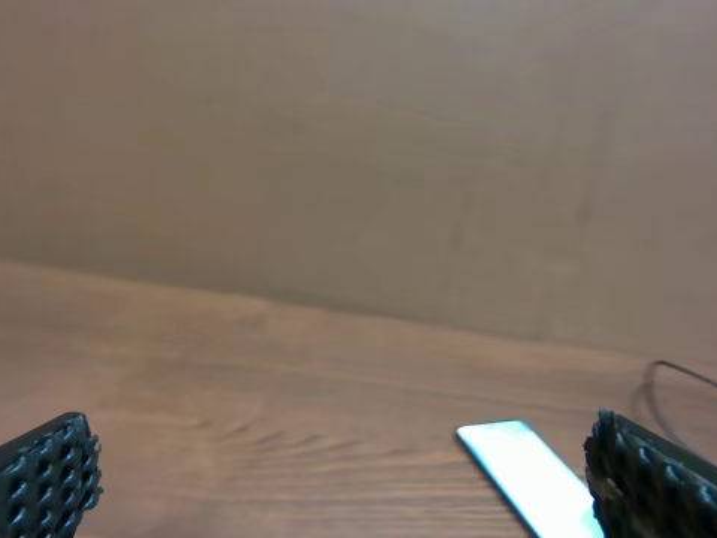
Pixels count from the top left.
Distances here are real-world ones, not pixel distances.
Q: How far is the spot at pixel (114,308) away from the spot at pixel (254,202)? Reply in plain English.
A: They're about 212 mm apart.
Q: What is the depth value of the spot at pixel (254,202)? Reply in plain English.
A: About 619 mm.
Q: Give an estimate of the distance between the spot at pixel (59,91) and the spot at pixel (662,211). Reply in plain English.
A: That's roughly 770 mm.
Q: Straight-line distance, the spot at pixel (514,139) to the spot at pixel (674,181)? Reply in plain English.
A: Roughly 208 mm in a straight line.
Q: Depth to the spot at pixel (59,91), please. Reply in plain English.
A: Roughly 579 mm.
